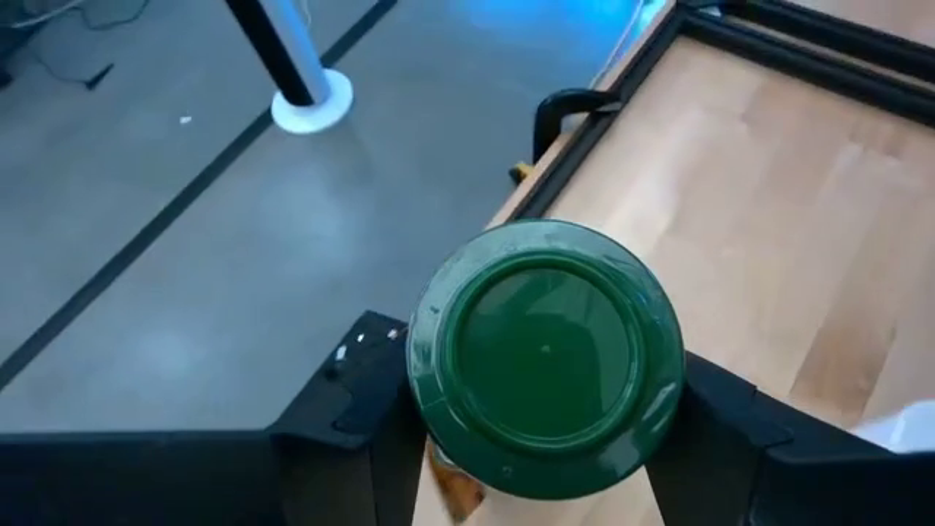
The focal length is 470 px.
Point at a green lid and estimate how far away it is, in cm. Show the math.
Pixel: (545, 355)
Edges: (488, 484), (604, 237)
Apparent size = sqrt((604 - 488)^2 + (484 - 237)^2) = 273 px
Actual size ≈ 4.2 cm
Distance from the camera = focal length * actual size / apparent size = 470 * 4.2 / 273 = 7.2 cm
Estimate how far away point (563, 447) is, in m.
0.07
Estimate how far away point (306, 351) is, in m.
1.30
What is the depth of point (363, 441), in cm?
6.4
